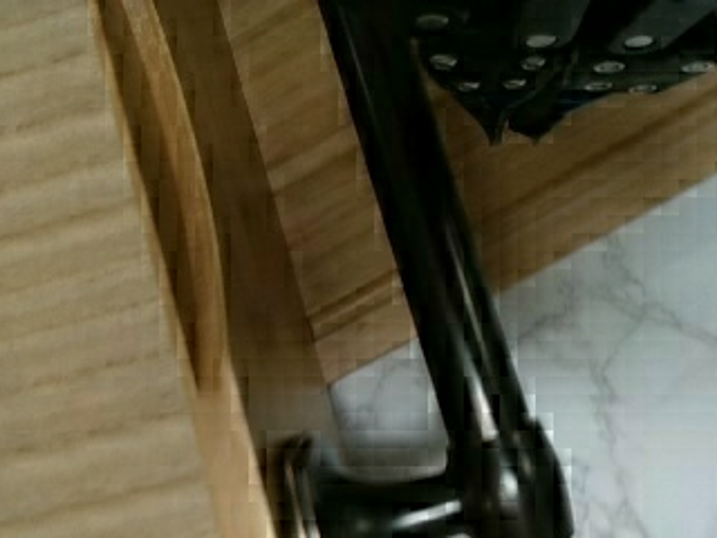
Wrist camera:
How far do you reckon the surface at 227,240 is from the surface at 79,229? It comes to 10.3 cm.
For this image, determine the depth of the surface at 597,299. The surface at 597,299 sits about 24.8 cm away.
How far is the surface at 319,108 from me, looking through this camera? Looks like 25.3 cm.
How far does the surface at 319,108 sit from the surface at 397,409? My estimate is 11.4 cm.
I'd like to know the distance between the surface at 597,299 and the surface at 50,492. Estimated: 20.6 cm.
